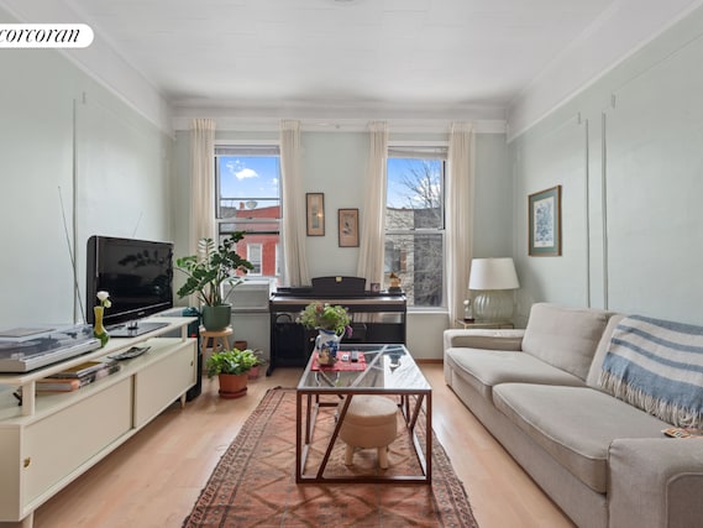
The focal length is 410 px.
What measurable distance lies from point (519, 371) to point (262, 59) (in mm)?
3297

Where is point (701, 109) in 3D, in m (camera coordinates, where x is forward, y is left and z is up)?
(2.17, -1.88, 0.83)

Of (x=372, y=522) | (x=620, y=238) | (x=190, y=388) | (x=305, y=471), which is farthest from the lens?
(x=190, y=388)

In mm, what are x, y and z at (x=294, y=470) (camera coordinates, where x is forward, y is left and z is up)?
(2302, 320, -1165)

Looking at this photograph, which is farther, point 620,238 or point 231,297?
point 231,297

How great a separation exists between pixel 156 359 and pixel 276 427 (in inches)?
37.8

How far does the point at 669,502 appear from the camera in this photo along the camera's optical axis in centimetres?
130

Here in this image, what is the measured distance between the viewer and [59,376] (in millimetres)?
2120

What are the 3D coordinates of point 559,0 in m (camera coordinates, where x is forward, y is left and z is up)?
(2.77, -1.42, 1.80)

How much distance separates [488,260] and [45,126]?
381 cm

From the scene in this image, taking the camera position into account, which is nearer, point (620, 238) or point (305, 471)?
point (305, 471)

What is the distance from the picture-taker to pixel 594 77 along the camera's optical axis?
309cm

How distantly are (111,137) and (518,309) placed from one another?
4.26m

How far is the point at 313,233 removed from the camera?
15.5 feet

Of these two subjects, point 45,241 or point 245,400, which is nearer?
point 45,241

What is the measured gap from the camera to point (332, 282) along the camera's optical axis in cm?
452

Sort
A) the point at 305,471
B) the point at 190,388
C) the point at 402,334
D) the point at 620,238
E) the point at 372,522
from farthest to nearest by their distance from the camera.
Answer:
the point at 402,334 → the point at 190,388 → the point at 620,238 → the point at 305,471 → the point at 372,522

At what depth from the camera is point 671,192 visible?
2.37 m

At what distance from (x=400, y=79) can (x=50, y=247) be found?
10.7 ft

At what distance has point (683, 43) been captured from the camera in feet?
7.45

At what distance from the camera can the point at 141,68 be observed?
3.78 meters

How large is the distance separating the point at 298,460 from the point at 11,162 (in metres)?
2.31

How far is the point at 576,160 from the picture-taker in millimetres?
3358
